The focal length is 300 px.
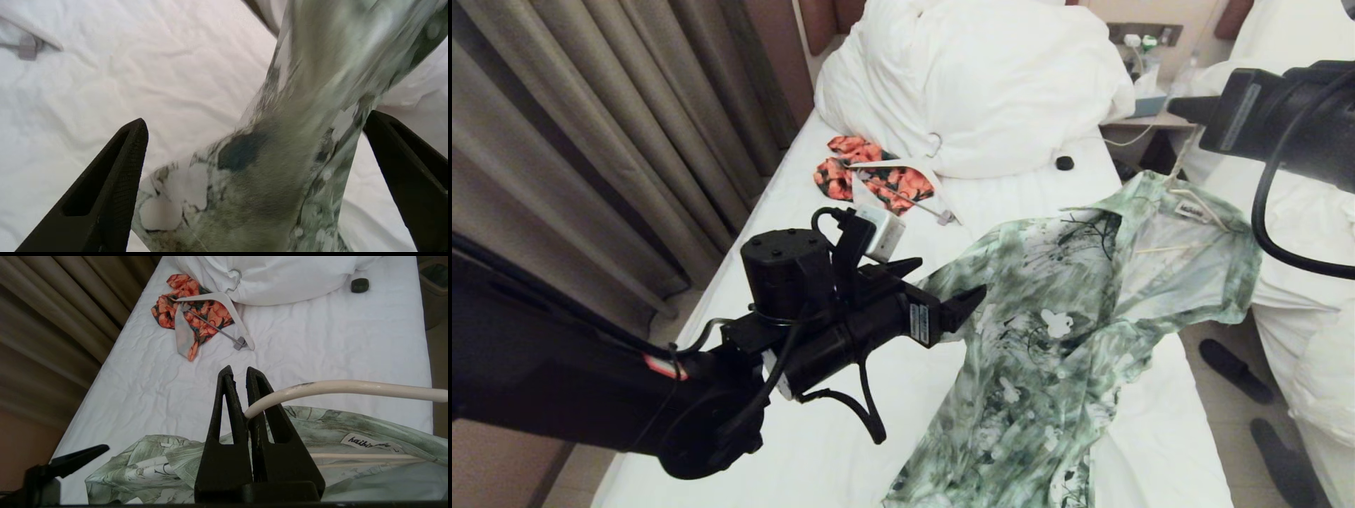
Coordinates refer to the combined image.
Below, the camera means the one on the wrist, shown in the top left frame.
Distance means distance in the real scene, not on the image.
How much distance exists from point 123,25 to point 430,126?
1.011 meters

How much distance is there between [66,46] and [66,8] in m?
0.114

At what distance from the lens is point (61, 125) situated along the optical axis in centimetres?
52.4

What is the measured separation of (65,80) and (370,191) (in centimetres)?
63.6

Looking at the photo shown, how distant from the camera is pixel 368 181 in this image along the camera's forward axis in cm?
59.8

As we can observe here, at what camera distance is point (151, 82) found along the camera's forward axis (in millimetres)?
615

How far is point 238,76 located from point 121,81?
0.821ft

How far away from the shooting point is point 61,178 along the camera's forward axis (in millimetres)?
475

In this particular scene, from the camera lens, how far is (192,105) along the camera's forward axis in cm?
60.4

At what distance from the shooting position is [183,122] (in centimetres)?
57.8

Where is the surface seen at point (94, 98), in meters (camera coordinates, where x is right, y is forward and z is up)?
(-0.246, 0.565, 0.051)

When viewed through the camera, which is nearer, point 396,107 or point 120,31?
point 120,31

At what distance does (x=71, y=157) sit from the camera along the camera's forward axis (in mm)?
497

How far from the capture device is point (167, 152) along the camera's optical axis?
21.15 inches

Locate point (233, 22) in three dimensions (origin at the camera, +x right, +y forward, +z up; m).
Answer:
(0.025, 0.778, 0.268)

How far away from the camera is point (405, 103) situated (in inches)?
38.61

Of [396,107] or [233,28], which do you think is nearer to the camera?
[233,28]

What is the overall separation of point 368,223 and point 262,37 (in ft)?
1.667

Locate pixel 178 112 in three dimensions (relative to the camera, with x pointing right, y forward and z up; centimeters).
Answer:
(-9.1, 58.7, 2.5)

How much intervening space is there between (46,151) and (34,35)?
0.852 ft

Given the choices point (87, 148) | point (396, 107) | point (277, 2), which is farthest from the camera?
point (277, 2)

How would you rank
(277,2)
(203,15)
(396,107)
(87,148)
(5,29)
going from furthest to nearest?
(277,2), (396,107), (203,15), (5,29), (87,148)

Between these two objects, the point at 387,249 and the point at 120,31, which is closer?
the point at 387,249
